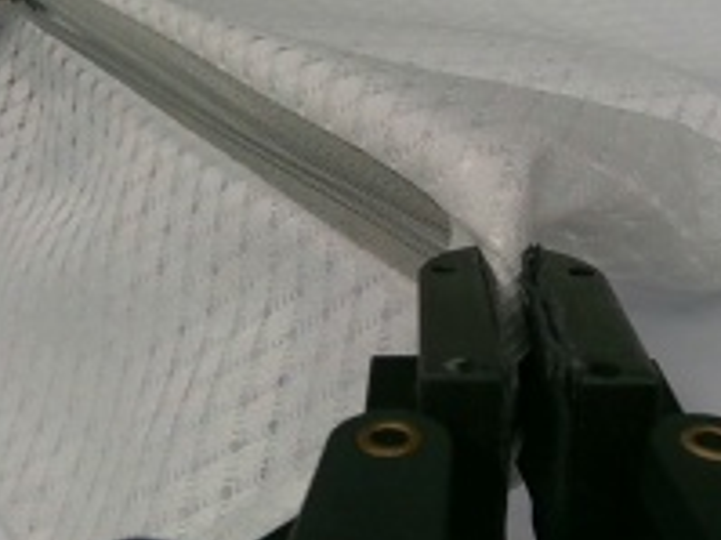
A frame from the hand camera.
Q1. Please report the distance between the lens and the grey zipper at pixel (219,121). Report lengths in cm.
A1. That's 16.7 cm.

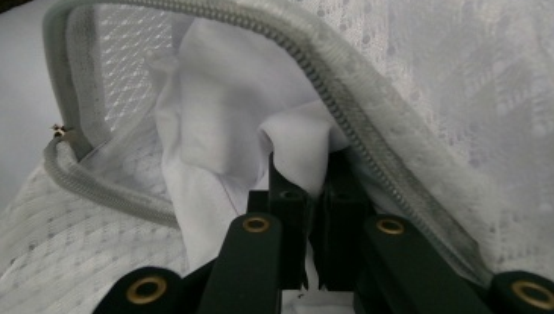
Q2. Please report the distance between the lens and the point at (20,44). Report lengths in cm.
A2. That's 20.3 cm.

